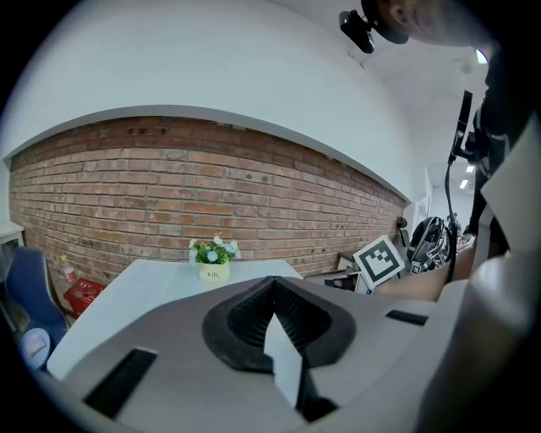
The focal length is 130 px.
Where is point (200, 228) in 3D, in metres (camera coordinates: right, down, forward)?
(-0.324, 0.064, 0.554)

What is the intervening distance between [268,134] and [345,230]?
871mm

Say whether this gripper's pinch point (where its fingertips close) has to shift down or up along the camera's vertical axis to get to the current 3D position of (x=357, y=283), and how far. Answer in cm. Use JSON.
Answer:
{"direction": "down", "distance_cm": 6.0}

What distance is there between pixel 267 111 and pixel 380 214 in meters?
1.474

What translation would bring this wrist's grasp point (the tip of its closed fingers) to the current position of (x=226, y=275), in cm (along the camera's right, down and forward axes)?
(-18.0, 18.8, 36.0)

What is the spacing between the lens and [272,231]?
69.0 cm

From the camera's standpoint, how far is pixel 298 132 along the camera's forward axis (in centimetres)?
52.3

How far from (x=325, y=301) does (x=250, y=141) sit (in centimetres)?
68.1

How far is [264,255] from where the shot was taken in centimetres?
69.0

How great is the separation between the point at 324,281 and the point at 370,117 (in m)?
1.296

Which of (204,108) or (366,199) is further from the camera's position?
(366,199)

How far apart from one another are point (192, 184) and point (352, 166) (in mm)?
1009

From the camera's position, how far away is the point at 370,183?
3.287 feet

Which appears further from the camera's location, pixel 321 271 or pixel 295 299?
pixel 321 271

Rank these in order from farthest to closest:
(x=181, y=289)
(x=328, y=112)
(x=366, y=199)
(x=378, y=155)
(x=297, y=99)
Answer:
(x=366, y=199) → (x=378, y=155) → (x=328, y=112) → (x=297, y=99) → (x=181, y=289)

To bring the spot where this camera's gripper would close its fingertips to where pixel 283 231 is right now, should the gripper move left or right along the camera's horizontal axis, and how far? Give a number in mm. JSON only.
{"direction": "right", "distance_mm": 69}

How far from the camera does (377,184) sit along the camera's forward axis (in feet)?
3.472

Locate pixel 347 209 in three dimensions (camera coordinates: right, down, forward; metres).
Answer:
(0.595, -0.045, 0.899)

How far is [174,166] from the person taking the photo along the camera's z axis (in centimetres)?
47.5

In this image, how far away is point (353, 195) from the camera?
91.5 cm

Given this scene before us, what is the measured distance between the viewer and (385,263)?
157 millimetres

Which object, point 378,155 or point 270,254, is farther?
point 378,155

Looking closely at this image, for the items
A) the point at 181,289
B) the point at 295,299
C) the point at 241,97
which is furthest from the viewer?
the point at 241,97

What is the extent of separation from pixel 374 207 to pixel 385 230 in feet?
1.603

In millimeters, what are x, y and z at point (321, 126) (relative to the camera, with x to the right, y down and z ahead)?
(272, -468, 566)

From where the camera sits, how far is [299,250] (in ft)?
2.543

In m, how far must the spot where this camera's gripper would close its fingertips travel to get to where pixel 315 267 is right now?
0.871
